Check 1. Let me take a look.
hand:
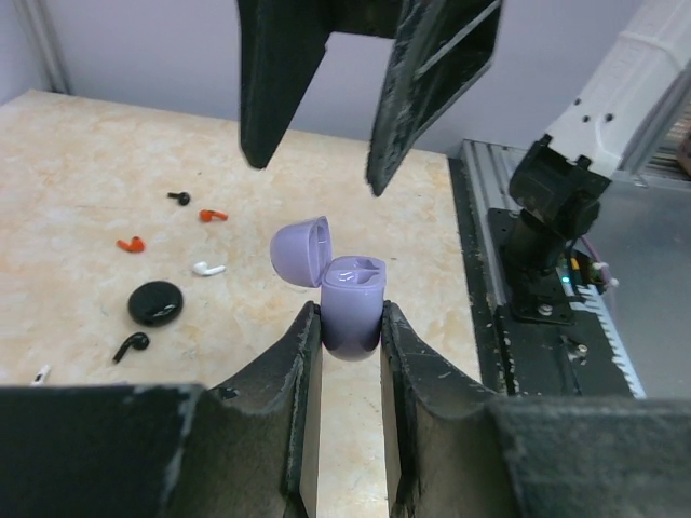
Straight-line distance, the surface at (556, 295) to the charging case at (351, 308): 0.420 m.
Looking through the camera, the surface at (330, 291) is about 0.128 m away.
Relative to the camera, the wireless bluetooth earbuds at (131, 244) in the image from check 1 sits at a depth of 0.453 m.
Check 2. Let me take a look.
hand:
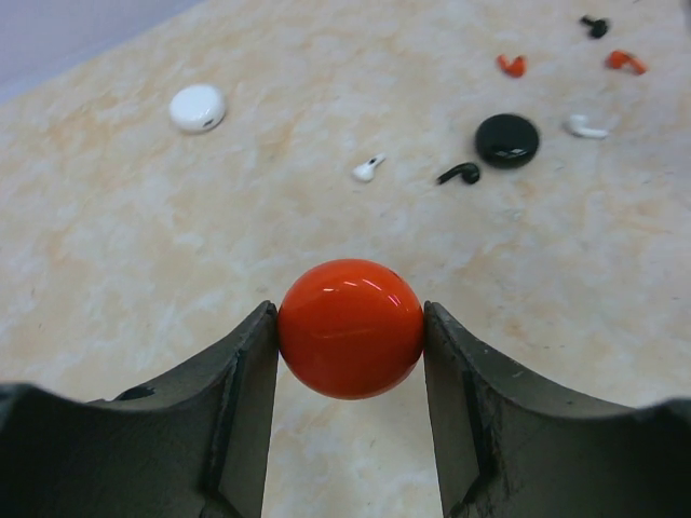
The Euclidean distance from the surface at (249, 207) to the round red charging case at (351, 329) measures 0.228 m.
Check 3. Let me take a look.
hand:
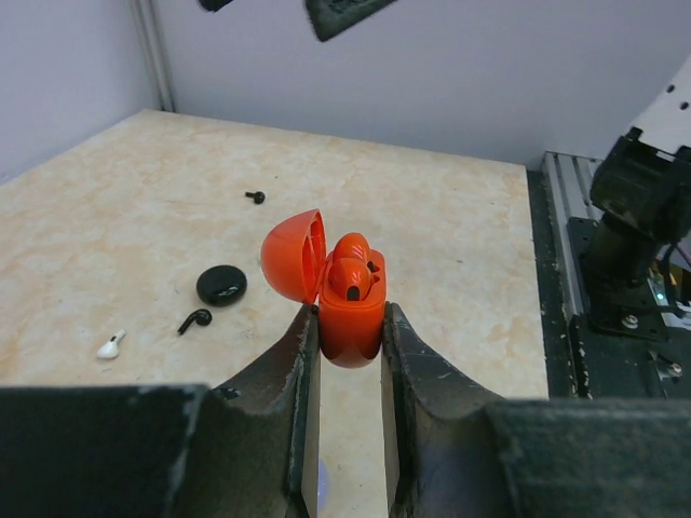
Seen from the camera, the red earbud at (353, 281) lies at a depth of 0.120 m.
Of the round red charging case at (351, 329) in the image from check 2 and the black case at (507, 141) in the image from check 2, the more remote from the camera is the black case.
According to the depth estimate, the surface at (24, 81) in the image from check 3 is 0.581 m from the camera.
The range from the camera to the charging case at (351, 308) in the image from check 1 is 0.127 m.
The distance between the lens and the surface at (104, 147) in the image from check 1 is 0.596 m.
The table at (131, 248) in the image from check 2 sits 0.325 m from the camera.
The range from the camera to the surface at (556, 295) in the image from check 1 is 0.476 m.
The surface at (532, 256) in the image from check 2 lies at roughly 0.289 m from the camera.
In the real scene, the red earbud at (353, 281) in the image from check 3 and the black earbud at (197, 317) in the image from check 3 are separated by 0.307 m, point to point.
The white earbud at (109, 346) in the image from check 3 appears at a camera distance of 0.355 m.
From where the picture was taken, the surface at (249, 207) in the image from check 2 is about 0.334 m away.
